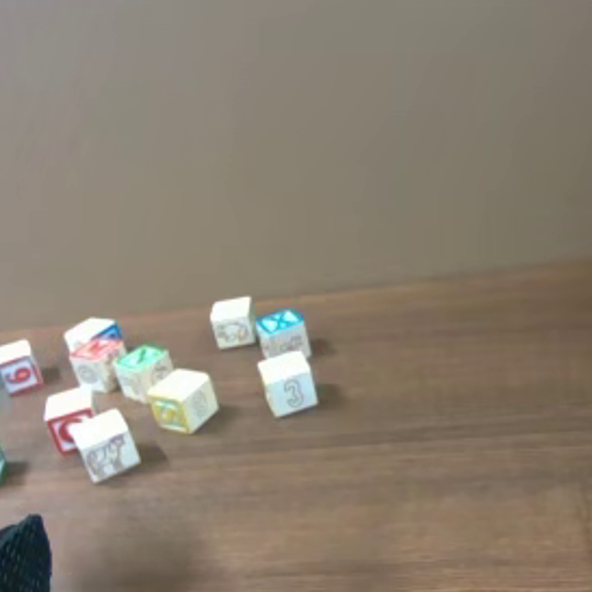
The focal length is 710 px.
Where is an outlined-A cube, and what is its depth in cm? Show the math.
Position in the image: (142, 367)
Opposite edges: (122, 392), (157, 348)
Size in the image = √((157 - 122)² + (392 - 348)²) = 56 px
True size ≈ 4.1 cm
Depth = focal length × true size / size in the image = 710 × 4.1 / 56 = 52.0 cm
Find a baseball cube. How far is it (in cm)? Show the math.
Position in the image: (181, 397)
Opposite edges: (159, 423), (206, 376)
Size in the image = √((206 - 159)² + (423 - 376)²) = 66 px
True size ≈ 4.5 cm
Depth = focal length × true size / size in the image = 710 × 4.5 / 66 = 48.4 cm
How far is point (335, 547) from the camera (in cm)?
35.7
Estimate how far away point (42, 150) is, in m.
0.603
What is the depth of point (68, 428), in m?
0.457
